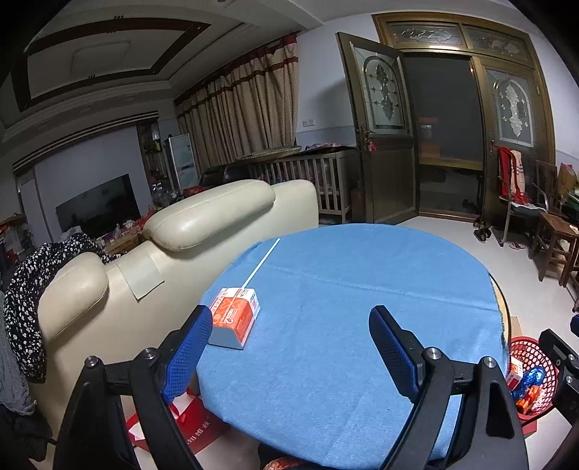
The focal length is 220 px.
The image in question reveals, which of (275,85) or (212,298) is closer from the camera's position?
(212,298)

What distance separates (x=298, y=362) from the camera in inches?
14.90

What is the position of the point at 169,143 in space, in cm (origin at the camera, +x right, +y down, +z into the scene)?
(-233.3, -205.6, 352.9)

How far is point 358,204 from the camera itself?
2181 mm

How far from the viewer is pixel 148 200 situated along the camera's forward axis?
3.66 metres

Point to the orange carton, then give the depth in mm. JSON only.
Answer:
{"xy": [235, 318], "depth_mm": 413}

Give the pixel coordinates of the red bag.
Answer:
(195,430)

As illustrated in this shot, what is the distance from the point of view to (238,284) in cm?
65.0

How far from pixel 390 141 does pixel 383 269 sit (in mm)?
1835

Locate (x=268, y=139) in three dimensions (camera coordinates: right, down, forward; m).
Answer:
(-0.304, -1.636, 3.022)

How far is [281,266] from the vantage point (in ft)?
2.32

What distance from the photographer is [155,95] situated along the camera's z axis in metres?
3.03

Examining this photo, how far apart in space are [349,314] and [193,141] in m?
4.59

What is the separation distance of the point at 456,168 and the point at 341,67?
188.4 cm

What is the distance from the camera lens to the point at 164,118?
349.1cm

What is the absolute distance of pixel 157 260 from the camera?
57.4 cm

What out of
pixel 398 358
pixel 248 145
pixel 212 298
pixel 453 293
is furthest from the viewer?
pixel 248 145

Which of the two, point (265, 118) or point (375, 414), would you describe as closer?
point (375, 414)

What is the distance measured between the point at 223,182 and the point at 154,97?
2.54 meters
